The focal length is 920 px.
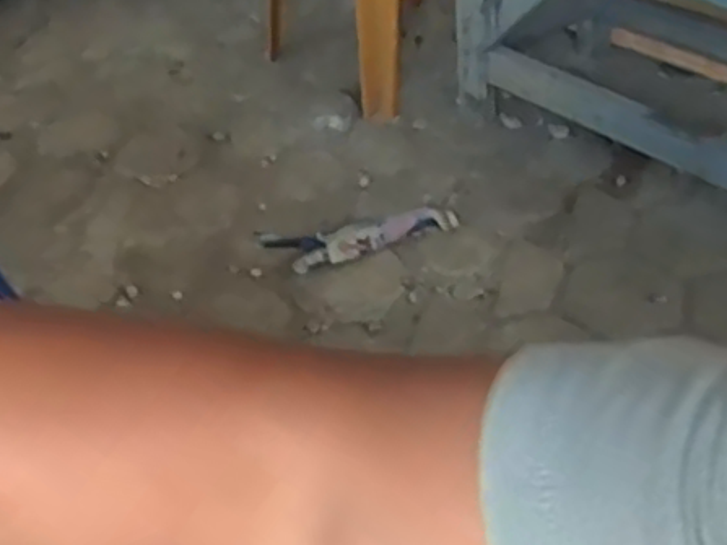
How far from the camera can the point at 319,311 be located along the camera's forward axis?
4.968 ft

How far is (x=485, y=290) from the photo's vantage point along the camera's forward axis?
1522 millimetres

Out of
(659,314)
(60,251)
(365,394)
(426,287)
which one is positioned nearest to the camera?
(365,394)

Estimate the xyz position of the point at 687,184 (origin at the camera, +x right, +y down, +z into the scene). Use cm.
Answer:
(57.1, -15.5, 160.4)

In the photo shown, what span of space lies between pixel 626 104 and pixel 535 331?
1.422 ft

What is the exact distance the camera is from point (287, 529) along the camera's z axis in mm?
326

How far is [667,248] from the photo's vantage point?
4.926 ft

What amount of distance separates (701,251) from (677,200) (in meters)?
0.164

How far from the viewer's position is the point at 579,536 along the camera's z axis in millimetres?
270

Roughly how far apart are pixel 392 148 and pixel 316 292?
462mm

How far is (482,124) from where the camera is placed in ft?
6.129

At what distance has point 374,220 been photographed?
169.0cm

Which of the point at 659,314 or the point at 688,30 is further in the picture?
the point at 688,30

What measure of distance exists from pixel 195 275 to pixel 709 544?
1.438 m

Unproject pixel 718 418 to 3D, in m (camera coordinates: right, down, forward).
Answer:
(0.101, 0.042, 0.262)

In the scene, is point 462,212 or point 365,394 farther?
point 462,212

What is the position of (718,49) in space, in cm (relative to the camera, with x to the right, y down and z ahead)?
(69.7, -43.7, 176.9)

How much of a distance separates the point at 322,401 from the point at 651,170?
1.433 meters

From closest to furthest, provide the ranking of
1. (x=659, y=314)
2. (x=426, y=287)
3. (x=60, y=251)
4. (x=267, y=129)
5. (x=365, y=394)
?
1. (x=365, y=394)
2. (x=659, y=314)
3. (x=426, y=287)
4. (x=60, y=251)
5. (x=267, y=129)

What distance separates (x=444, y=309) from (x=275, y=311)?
276 mm

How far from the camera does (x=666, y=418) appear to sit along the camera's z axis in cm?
27.4

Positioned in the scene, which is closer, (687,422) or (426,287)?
(687,422)

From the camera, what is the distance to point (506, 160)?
5.710 feet
